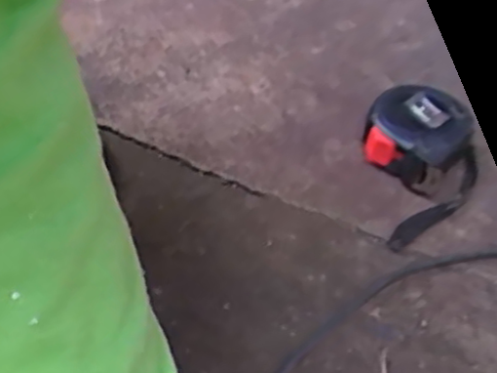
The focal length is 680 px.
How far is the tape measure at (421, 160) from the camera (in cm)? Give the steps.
Edges: (400, 84), (400, 250)
Real size ≈ 12.3 cm
Size in the image = 250 - 84 = 166 px
Distance from the camera = focal length · real size / size in the image = 680 · 12.3 / 166 = 50.4 cm
